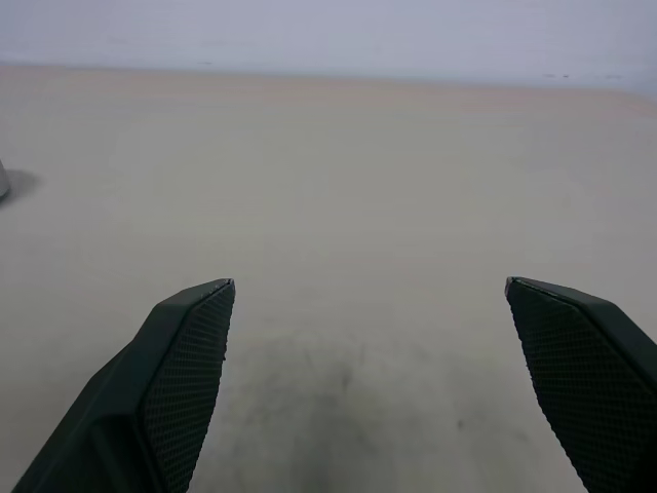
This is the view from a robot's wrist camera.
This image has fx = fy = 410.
### Please identify which of point column 158, row 429 and point column 259, row 448 is nearest the camera.
1) point column 259, row 448
2) point column 158, row 429
2) point column 158, row 429

### Let me know the depth of point column 603, row 346.
1) 6.8 cm
2) 4.0 cm
3) 11.7 cm
1) 6.8 cm

### Nearer to camera: point column 402, row 449, or point column 192, row 307?
1) point column 402, row 449
2) point column 192, row 307
2) point column 192, row 307

### What's nearer the camera in this picture, point column 569, row 316 or point column 375, row 420?
1) point column 375, row 420
2) point column 569, row 316
2) point column 569, row 316

